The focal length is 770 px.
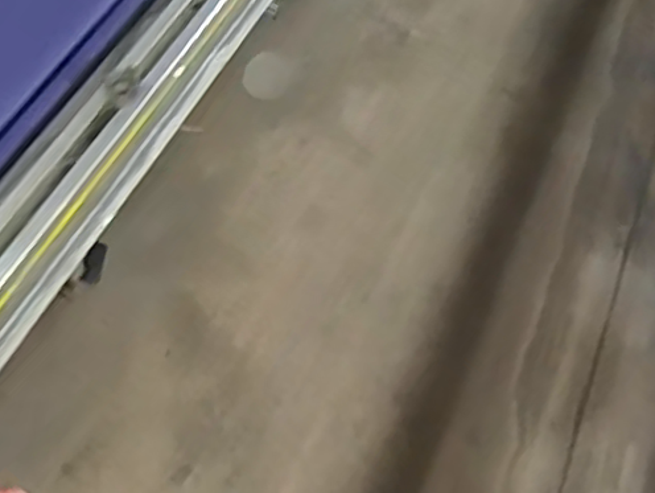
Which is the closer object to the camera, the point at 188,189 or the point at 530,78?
the point at 188,189

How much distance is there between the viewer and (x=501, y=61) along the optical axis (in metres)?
1.80

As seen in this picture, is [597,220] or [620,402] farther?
[597,220]

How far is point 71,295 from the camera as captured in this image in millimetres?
1377

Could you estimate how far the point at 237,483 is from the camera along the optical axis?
4.191 ft

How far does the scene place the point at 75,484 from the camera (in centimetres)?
123.1

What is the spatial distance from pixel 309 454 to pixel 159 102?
0.77m

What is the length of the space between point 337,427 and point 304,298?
238mm

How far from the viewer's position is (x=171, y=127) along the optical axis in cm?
76.3

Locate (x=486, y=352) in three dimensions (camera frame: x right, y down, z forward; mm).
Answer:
(276, 186, 1449)

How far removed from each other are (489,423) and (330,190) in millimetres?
516

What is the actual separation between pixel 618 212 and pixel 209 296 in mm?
834

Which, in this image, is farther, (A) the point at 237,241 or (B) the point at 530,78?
(B) the point at 530,78

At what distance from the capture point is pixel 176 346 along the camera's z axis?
1.38 m

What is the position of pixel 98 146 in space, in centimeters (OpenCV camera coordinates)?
(-21.3, -9.3, 68.6)

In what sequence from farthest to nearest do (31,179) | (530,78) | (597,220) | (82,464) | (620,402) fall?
(530,78)
(597,220)
(620,402)
(82,464)
(31,179)

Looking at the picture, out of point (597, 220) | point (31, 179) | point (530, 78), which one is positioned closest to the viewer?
point (31, 179)

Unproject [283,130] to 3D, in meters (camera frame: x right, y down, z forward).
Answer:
(-0.097, -0.246, 1.613)

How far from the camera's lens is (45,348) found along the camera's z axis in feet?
4.34

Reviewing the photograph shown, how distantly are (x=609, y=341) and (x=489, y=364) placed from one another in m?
0.23

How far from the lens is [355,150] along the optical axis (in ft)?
5.28

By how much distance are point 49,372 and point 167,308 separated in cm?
23.8

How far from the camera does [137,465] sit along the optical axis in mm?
1265
